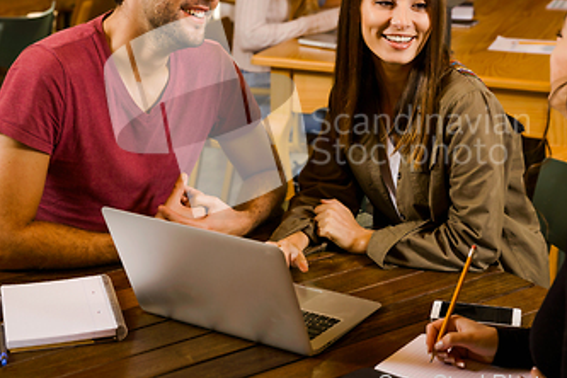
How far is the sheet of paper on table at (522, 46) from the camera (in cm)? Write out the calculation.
Edge pixels: (492, 43), (554, 48)
True size across the line of sight ≈ 23.5 cm
Apparent size = √((554 - 492)² + (48 - 43)²) = 62 px
Focal length ≈ 810 px
Depth = focal length · true size / apparent size = 810 · 23.5 / 62 = 307.0 cm
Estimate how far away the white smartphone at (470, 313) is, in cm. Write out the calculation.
Edge pixels: (431, 309), (522, 317)
True size across the line of sight ≈ 14.3 cm
Apparent size = √((522 - 431)² + (317 - 309)²) = 91 px
Depth = focal length · true size / apparent size = 810 · 14.3 / 91 = 127.3 cm
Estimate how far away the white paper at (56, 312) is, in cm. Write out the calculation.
Edge pixels: (2, 320), (120, 308)
True size across the line of sight ≈ 18.6 cm
Apparent size = √((120 - 2)² + (320 - 308)²) = 119 px
Depth = focal length · true size / apparent size = 810 · 18.6 / 119 = 126.6 cm
